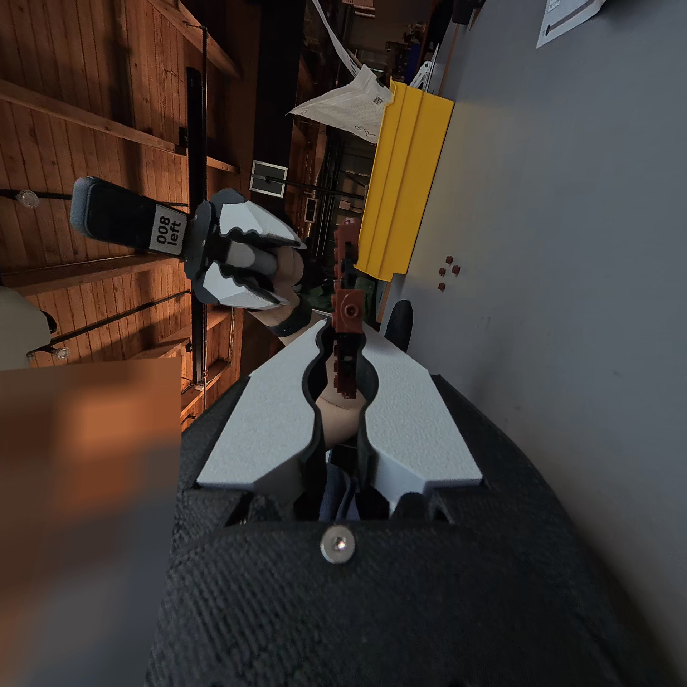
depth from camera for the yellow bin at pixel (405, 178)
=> 477 millimeters.
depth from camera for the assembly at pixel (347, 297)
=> 105 millimeters.
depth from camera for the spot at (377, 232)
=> 512 millimeters.
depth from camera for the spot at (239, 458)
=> 69 millimeters.
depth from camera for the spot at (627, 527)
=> 76 millimeters.
